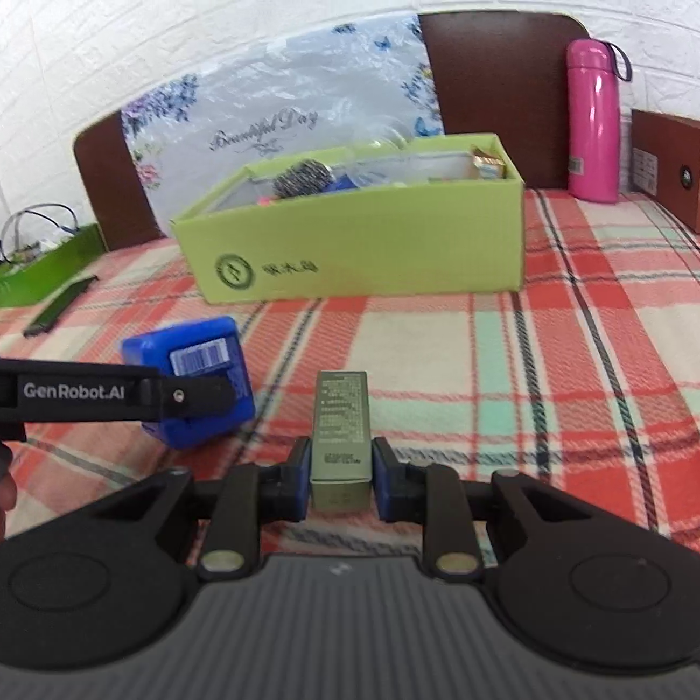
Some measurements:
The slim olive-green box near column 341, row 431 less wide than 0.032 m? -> Yes
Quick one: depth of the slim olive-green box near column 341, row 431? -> 13.6 cm
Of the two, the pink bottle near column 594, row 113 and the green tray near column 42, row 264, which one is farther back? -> The green tray
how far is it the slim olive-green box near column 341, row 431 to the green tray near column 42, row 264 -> 71.0 cm
